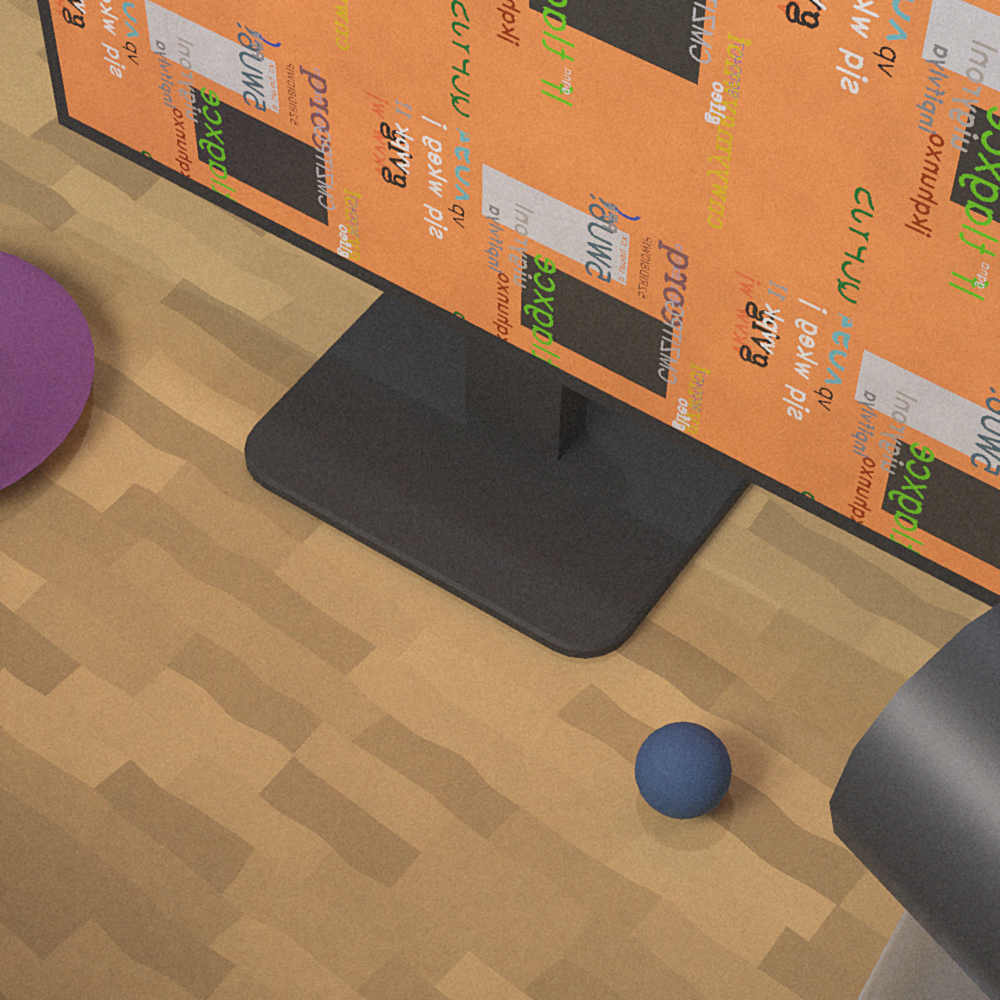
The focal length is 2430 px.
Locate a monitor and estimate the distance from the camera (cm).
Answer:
(604, 261), 104.9 cm

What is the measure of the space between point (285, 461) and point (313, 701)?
13.5 centimetres

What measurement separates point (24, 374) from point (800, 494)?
0.408 metres

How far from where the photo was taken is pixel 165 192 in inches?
51.87

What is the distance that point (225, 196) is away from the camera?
118.8 cm

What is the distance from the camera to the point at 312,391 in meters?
1.219

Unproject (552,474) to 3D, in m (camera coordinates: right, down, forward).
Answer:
(0.026, -0.012, 1.188)

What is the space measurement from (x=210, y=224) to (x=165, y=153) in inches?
4.45

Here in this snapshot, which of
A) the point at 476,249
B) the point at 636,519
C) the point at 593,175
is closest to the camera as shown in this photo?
the point at 593,175

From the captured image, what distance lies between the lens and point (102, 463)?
1202 millimetres

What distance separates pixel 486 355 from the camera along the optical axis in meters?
1.167

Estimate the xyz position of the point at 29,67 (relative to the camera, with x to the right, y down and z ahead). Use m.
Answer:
(-0.267, -0.245, 1.377)

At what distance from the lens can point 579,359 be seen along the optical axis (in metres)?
1.108

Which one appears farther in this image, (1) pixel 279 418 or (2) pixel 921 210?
(1) pixel 279 418

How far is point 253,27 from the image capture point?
1.082m

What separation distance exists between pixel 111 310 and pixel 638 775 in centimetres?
39.6

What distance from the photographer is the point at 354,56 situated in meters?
1.054

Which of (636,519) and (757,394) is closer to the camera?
(757,394)
